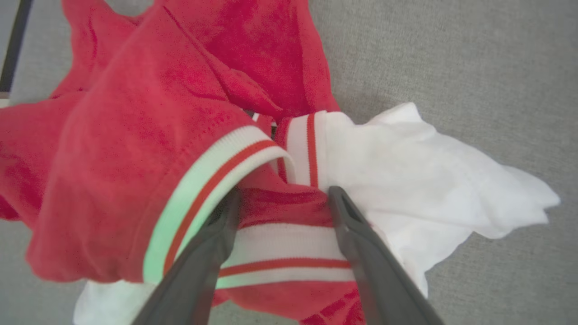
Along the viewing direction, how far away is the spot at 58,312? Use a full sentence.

The spot at 58,312 sits 16.3 cm from the camera.

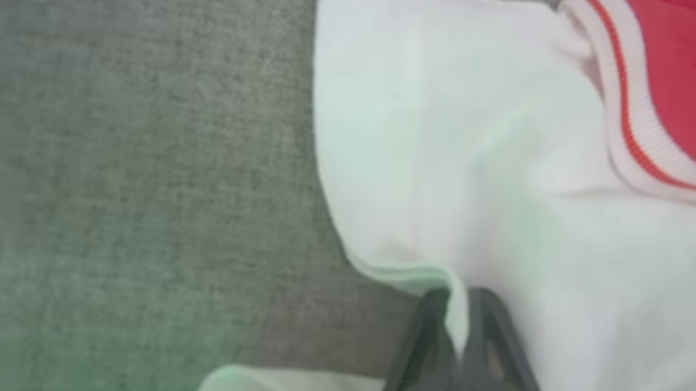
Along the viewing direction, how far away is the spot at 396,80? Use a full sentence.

The spot at 396,80 sits 11.0 cm from the camera.

